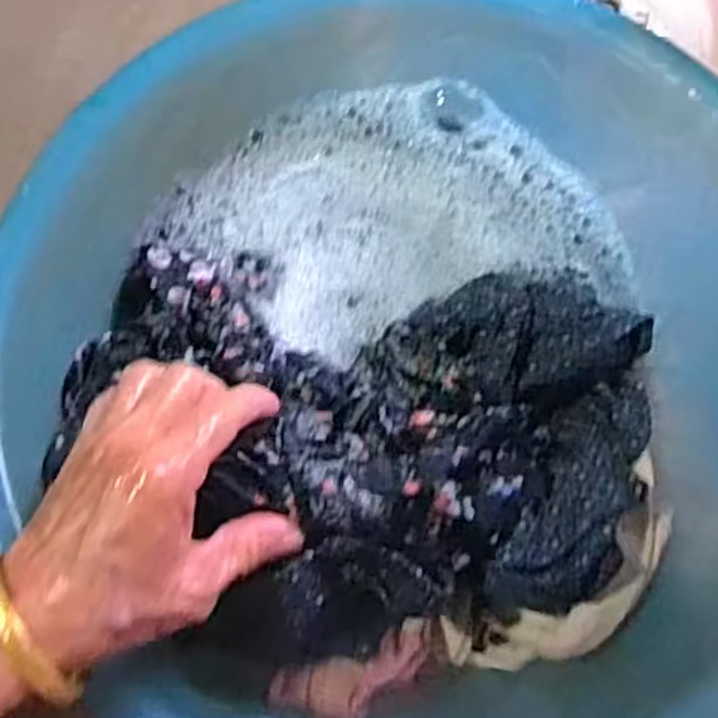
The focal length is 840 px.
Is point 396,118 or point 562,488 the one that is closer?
point 562,488

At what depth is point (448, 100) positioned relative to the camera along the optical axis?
0.484 metres

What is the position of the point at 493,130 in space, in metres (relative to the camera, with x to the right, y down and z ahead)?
(0.079, -0.135, 0.489)

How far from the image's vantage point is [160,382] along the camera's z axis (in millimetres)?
344

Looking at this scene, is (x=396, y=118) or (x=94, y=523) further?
(x=396, y=118)

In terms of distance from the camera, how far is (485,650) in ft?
1.413

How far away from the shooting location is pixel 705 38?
0.822 m

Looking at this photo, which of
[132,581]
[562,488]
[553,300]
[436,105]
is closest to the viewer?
[132,581]

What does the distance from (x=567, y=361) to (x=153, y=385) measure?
0.681 feet

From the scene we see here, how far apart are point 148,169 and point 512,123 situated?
0.213 metres

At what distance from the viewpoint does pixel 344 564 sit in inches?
14.43

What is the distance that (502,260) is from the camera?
0.478 m

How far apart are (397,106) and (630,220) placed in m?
0.148

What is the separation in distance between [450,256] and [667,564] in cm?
19.2

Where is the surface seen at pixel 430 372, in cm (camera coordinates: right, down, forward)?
(3.6, 0.6, 43.7)

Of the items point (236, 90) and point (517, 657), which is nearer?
point (517, 657)

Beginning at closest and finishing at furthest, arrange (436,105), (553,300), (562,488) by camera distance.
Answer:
(562,488) → (553,300) → (436,105)

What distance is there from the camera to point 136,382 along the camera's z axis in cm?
35.1

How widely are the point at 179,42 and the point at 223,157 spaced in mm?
72

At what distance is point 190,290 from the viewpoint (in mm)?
459

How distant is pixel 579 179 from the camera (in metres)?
0.485

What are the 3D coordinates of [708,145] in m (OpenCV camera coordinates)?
(0.168, -0.104, 0.407)

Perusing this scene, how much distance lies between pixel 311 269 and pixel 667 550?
0.231 metres
